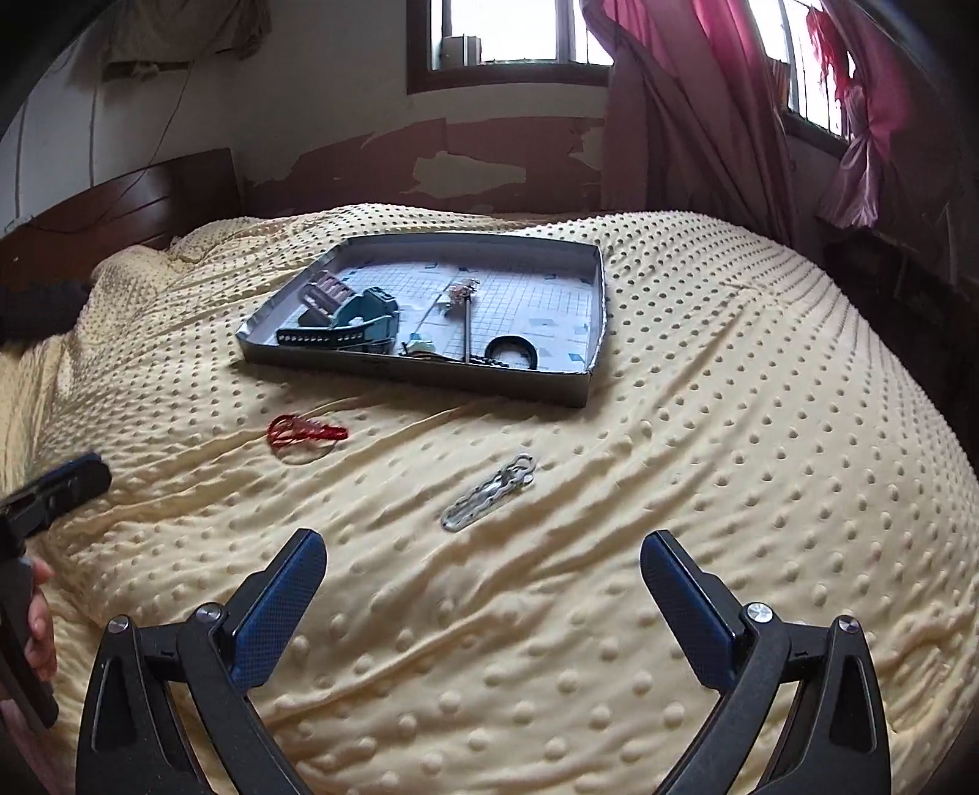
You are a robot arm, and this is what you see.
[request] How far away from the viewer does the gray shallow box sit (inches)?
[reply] 14.9
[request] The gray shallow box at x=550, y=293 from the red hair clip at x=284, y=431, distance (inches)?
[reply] 11.4
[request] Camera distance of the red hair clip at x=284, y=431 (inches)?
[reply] 9.9
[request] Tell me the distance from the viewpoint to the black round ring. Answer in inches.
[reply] 12.1
